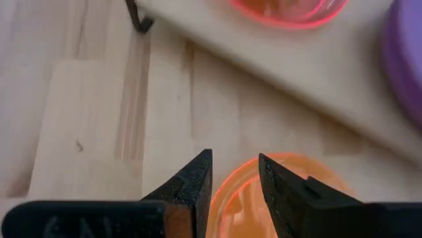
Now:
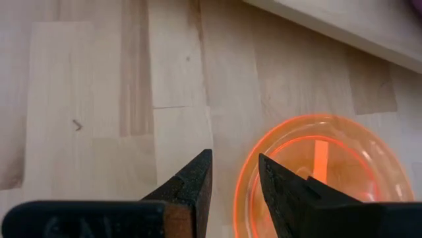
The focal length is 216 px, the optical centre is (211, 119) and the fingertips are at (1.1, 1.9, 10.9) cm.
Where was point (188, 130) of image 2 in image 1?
[173, 157]
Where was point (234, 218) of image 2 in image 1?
out of view
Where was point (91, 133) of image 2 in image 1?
[91, 155]
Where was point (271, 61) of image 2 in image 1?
[251, 105]
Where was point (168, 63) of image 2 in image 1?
[162, 99]
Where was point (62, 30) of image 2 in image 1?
[78, 66]
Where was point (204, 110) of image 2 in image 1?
[188, 140]
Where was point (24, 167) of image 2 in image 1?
[31, 179]
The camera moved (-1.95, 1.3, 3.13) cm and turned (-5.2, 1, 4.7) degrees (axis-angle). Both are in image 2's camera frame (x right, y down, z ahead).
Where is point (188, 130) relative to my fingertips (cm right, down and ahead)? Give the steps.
In image 1: (173, 157)
Lens distortion: small
With the camera's turn undone = (173, 157) rotated by (5.2, -1, -4.7) degrees = (172, 140)
Disparity in x = 172 − 188 = -16 px
Pixels from centre = 172 − 211 = -39 px
Depth = (focal length × move right − pixels from centre × move ahead) / disparity = (216 × (-1.95) − (-39) × 3.13) / (-16) = (-421.2 − (-122.07)) / (-16) = -299.13 / (-16) = 18.7 cm
Right of the camera = (x − centre x) × depth / focal length = (188 − 211) × 18.7 / 216 = -2.0 cm
Down from the camera = (y − centre y) × depth / focal length = (130 − 119) × 18.7 / 216 = 1.0 cm
From the fingertips = (right, down, depth) − fingertips = (-2.0, 1.0, 18.7) − (1.1, 1.9, 10.9) = (-3.1, -0.9, 7.8) cm
Would closing now pinch that exact spot? no
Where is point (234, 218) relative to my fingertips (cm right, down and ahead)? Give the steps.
In image 1: out of view, so can't triangulate
Depth by eye ≈ 17.3 cm
Right of the camera = (x − centre x) × depth / focal length = (234 − 211) × 17.3 / 216 = 1.8 cm
Down from the camera = (y − centre y) × depth / focal length = (218 − 119) × 17.3 / 216 = 7.9 cm
From the fingertips = (right, down, depth) − fingertips = (1.8, 7.9, 17.3) − (1.1, 1.9, 10.9) = (0.7, 6.0, 6.4) cm
Would closing now pinch that exact spot? no
